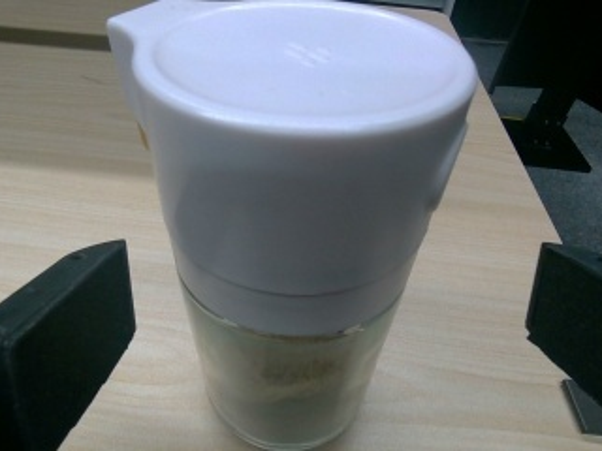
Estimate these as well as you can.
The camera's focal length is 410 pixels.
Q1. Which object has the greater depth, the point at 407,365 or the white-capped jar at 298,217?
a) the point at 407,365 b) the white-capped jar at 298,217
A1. a

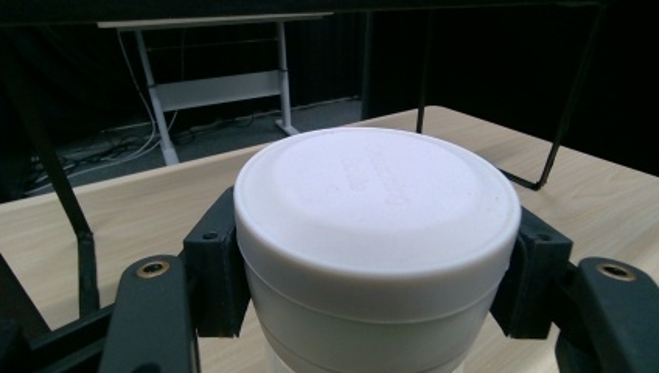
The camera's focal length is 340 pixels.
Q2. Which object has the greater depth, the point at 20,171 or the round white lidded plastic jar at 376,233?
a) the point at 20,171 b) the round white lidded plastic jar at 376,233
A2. a

